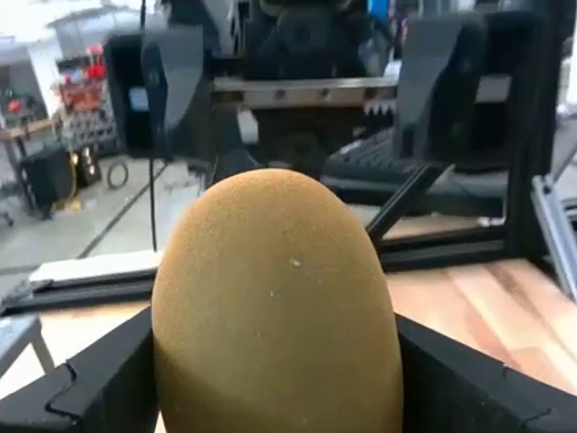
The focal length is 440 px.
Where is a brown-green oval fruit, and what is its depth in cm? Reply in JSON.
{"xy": [279, 376], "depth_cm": 7.6}
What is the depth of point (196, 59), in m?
0.183
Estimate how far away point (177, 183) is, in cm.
429.7
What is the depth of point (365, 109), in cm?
20.0
